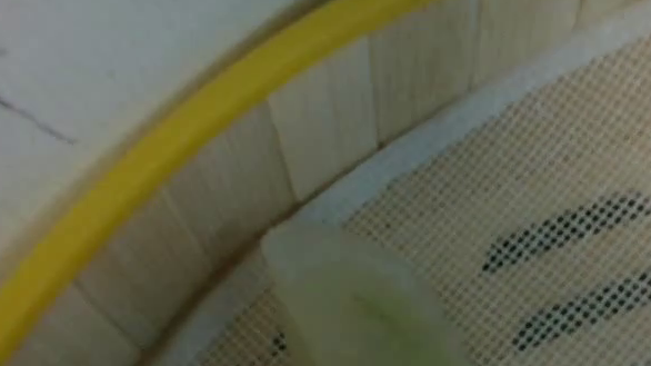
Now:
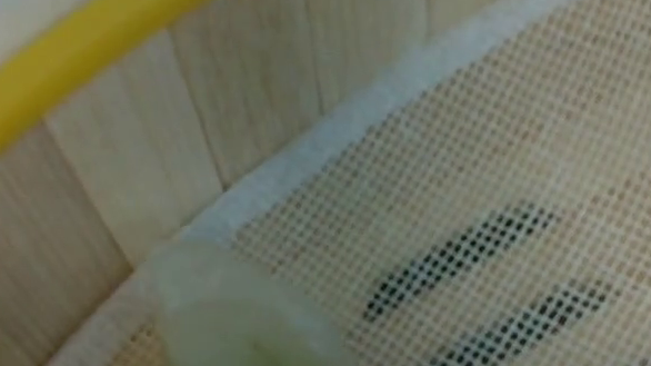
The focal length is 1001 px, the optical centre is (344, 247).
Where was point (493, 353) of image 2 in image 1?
[594, 309]
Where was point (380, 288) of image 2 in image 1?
[502, 245]
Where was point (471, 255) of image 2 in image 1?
[585, 223]
